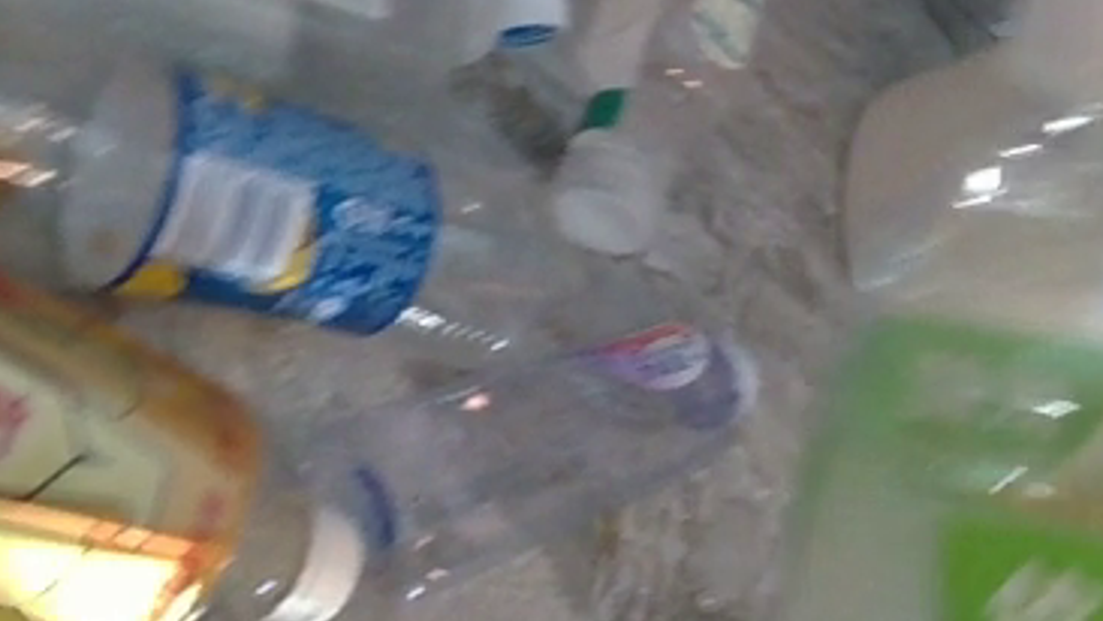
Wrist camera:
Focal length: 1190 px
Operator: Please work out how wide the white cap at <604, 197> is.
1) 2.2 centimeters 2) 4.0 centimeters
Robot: 2
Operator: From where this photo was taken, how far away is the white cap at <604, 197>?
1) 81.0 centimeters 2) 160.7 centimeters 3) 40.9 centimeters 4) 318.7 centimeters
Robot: 3
